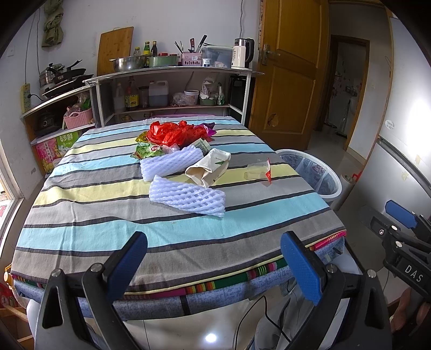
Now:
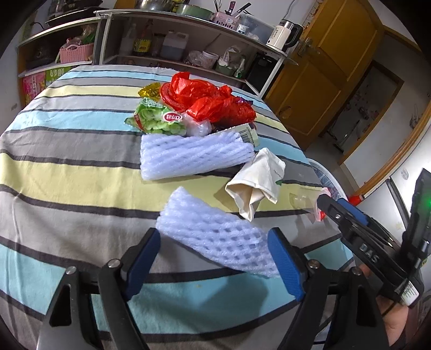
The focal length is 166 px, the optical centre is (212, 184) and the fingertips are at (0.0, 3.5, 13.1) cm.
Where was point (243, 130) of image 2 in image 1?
[198, 143]
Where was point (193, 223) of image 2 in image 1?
[162, 188]
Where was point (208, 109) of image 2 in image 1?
[172, 138]
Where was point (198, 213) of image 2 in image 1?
[164, 183]
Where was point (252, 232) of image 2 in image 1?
[194, 187]
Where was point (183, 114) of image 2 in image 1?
[162, 145]
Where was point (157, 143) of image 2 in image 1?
[147, 162]
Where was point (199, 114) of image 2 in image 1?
[168, 142]
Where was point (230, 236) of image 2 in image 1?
[182, 192]
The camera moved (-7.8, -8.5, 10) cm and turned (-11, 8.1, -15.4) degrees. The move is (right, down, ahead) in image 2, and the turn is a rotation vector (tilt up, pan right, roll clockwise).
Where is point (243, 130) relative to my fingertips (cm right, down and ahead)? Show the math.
Same point in image 1: (198, 143)
Lens distortion: small
With the camera's turn undone = (198, 143) rotated by (11, -8.1, 15.4) degrees = (189, 100)
Shift in x = 189 − 243 = -54 px
Pixels from centre = 189 − 212 = -23 px
Depth = (focal length × move right − pixels from centre × move ahead) ÷ shift = (166 × (-7.8) − (-23) × 10) ÷ (-54) = (-1294.8 − (-230)) ÷ (-54) = -1064.8 ÷ (-54) = 19.7 cm
Right of the camera ≈ 3.8 cm
Down from the camera ≈ -6.8 cm
From the fingertips = (right, down, depth) − fingertips = (3.8, -6.8, 19.7) − (0.0, 3.5, 13.1) = (3.8, -10.3, 6.6) cm
Would closing now pinch that exact spot? no
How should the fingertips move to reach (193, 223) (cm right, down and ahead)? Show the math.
Same point in image 1: (162, 188)
Lens distortion: small
With the camera's turn undone = (162, 188) rotated by (11, -8.1, 15.4) degrees = (139, 138)
Shift in y = 138 − 223 = -85 px
Pixels from centre = 138 − 184 = -46 px
Depth = (focal length × move down − pixels from centre × move ahead) ÷ shift = (166 × (-8.5) − (-46) × 10) ÷ (-85) = (-1411 − (-460)) ÷ (-85) = -951 ÷ (-85) = 11.2 cm
Right of the camera = (x − centre x) × depth ÷ focal length = (193 − 212) × 11.2 ÷ 166 = -1.3 cm
Down from the camera = (y − centre y) × depth ÷ focal length = (223 − 184) × 11.2 ÷ 166 = 2.6 cm
From the fingertips = (right, down, depth) − fingertips = (-1.3, 2.6, 11.2) − (0.0, 3.5, 13.1) = (-1.3, -0.9, -1.9) cm
Would closing now pinch that exact spot? maybe
